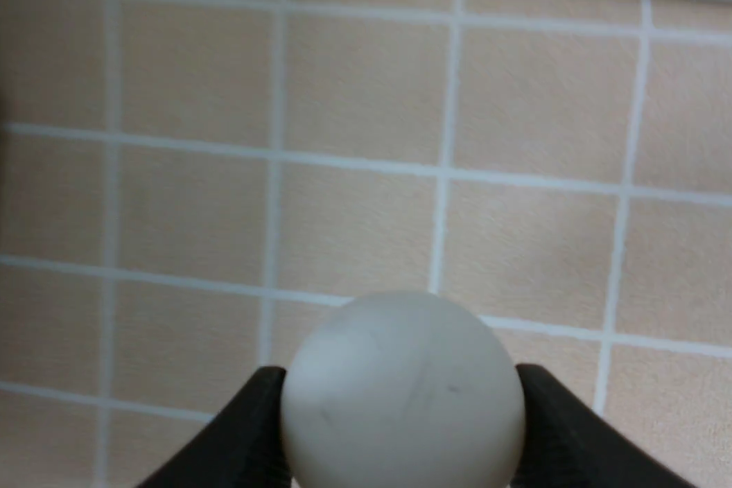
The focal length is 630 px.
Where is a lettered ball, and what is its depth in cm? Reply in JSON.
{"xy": [401, 402], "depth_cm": 8.8}
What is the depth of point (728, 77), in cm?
15.2
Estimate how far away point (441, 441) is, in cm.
8.7
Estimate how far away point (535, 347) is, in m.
0.17
